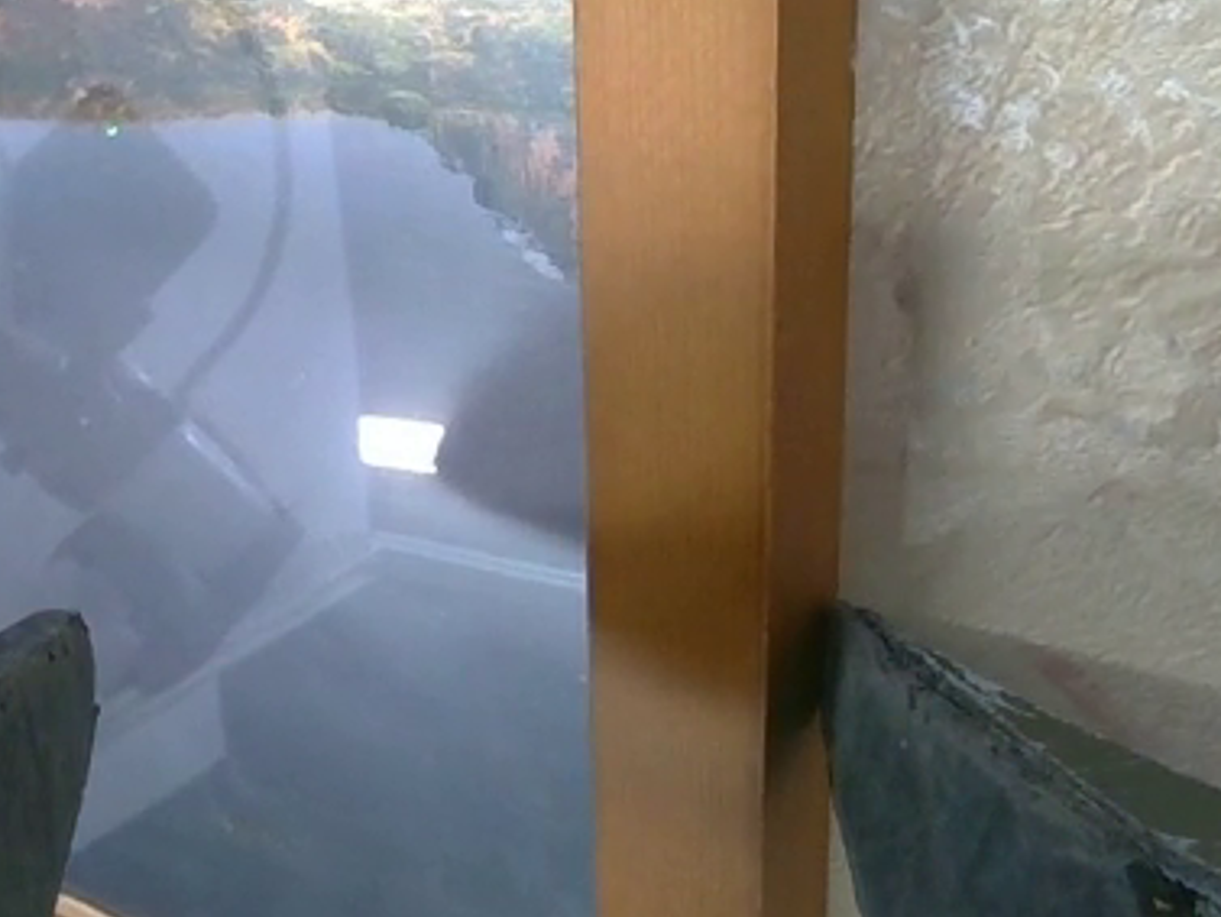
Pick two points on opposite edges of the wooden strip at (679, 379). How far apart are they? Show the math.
Actual span ≈ 2.5 cm
Edge pixels: (587, 379), (840, 379)
Span in the image = 840 − 587 = 253 px
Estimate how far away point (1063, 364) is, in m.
0.130
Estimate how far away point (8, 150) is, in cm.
20.0
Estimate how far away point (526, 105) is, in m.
0.149
